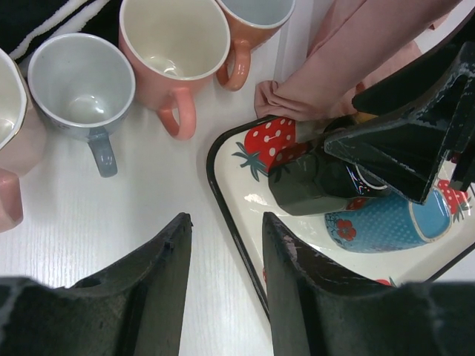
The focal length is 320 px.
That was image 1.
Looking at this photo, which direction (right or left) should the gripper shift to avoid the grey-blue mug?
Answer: Right.
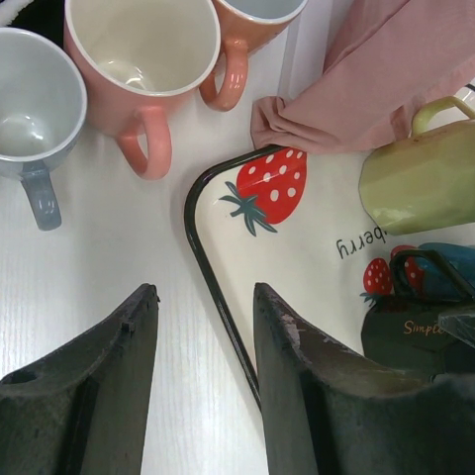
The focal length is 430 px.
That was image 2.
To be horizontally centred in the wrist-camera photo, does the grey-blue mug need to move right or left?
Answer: Right.
